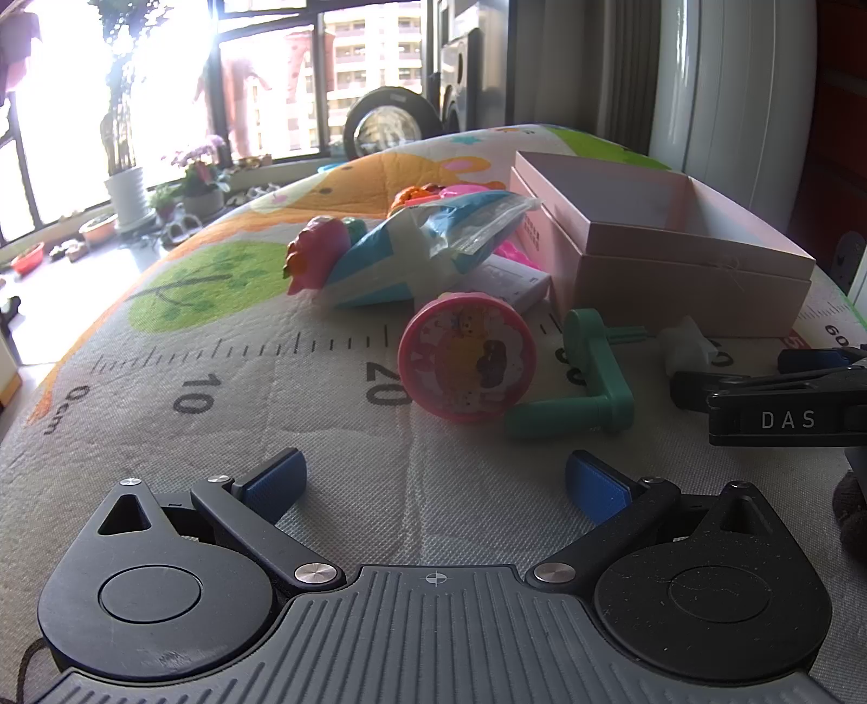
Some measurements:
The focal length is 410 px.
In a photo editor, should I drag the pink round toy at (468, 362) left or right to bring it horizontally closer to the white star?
right
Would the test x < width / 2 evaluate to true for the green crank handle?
no
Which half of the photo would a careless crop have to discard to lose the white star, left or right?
right
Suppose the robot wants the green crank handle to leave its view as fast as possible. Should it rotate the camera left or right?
left
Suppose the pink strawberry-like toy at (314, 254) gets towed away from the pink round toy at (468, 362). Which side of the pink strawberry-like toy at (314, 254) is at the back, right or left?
right
